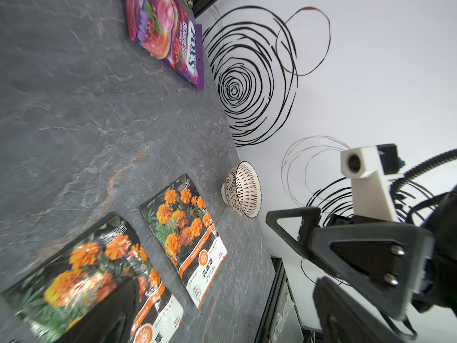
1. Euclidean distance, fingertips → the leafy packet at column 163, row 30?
~36.5 centimeters
